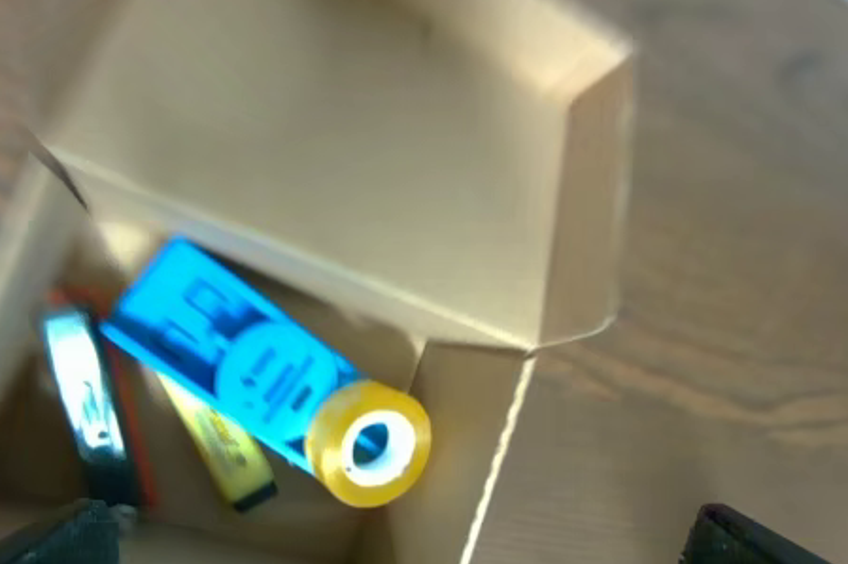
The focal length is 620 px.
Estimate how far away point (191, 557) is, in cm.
26.4
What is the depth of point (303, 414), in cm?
27.4
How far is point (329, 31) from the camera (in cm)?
24.2
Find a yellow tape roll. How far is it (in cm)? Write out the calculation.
Location: (373, 431)
Endpoints: (341, 498), (394, 391)
Size in pixels = √((394 − 341)² + (498 − 391)²) = 119 px
Physical size ≈ 5.2 cm
Depth = focal length × physical size ÷ size in pixels = 620 × 5.2 ÷ 119 = 27.1 cm
